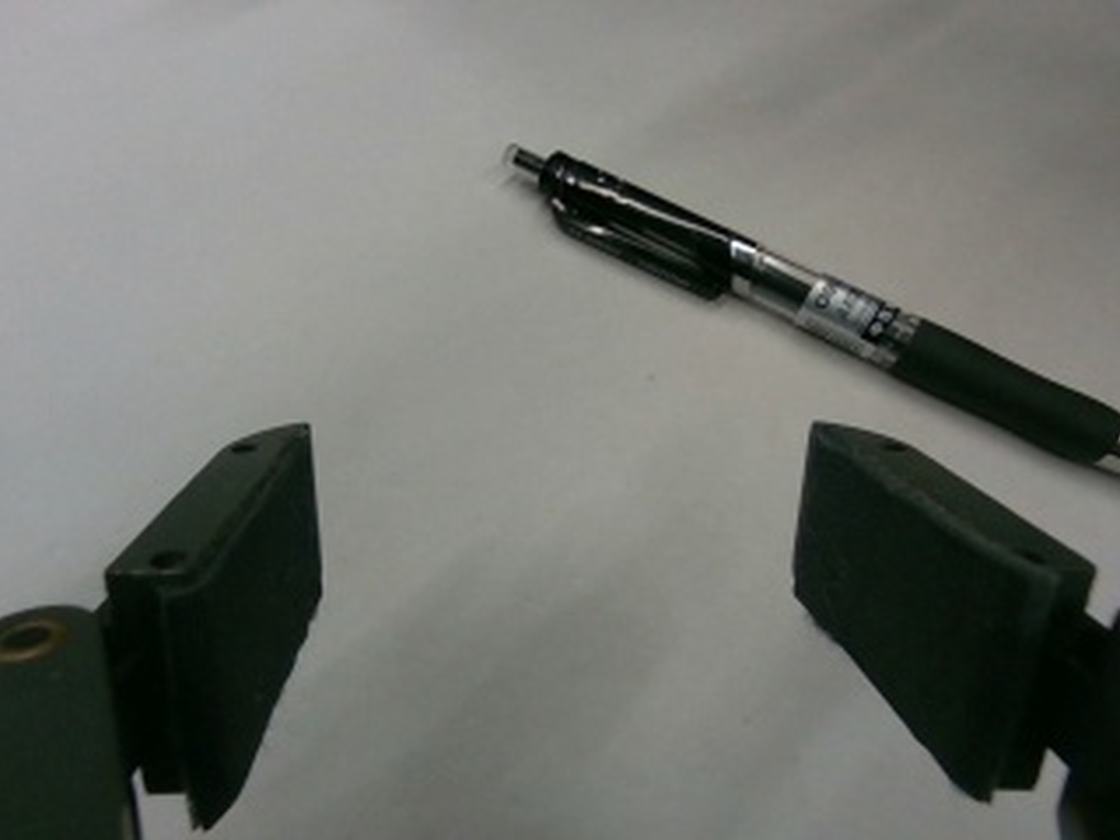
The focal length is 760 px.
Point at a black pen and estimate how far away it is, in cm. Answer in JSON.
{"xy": [610, 215], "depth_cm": 16.8}
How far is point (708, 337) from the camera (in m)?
0.16
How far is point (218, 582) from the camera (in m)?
0.07
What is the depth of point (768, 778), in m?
0.12
